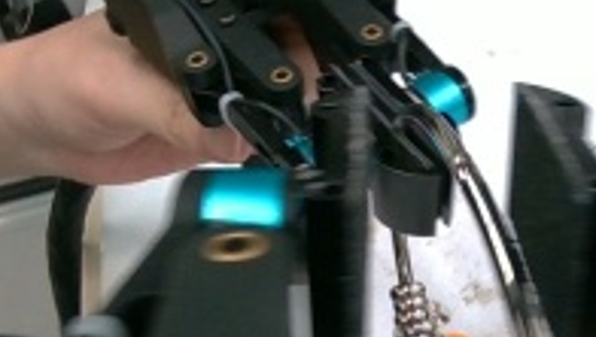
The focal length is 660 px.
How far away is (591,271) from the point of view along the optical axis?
0.082 m

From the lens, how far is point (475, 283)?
12.00 inches

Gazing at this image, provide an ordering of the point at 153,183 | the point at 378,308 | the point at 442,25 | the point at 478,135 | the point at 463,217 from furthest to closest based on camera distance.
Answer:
the point at 442,25 → the point at 153,183 → the point at 478,135 → the point at 463,217 → the point at 378,308

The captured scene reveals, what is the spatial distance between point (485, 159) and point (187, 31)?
0.243m

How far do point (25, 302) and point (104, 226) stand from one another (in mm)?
1174

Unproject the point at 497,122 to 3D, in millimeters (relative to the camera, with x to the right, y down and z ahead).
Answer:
(124, -28, 400)

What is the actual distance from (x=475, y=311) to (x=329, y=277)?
220mm

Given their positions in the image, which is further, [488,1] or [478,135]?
[488,1]

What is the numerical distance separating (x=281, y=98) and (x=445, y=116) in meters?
0.042

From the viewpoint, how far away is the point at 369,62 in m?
0.176

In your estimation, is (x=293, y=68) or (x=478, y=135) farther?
(x=478, y=135)

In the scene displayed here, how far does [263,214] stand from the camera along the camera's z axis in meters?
0.089

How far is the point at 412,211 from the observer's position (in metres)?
0.150

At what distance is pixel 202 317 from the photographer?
6.7 cm

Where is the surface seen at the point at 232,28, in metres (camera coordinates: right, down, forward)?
(-0.017, -0.038, 0.183)

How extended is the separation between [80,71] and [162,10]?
0.067 meters

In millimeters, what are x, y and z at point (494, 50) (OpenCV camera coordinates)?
(144, -87, 470)

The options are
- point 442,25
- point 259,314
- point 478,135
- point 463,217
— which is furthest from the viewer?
point 442,25

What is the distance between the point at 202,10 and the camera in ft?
0.614

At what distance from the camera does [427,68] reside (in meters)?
0.178

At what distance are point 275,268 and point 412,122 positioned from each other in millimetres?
88

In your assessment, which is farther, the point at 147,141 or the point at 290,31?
the point at 147,141

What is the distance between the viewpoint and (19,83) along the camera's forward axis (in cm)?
25.8
